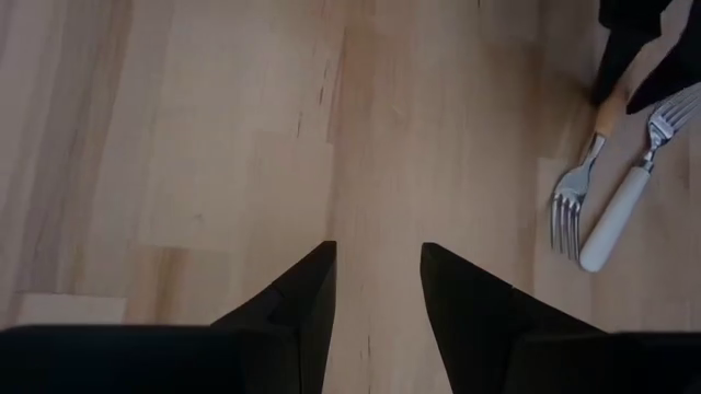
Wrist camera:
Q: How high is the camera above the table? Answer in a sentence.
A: The lens's height over the table is 19.2cm.
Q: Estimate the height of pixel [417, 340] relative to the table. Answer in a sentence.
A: Measured up from the table, pixel [417, 340] is at 0.0cm.
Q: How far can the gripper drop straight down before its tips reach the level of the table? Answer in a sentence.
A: To bring its tips level with the table, the hand must descend 8.8cm.
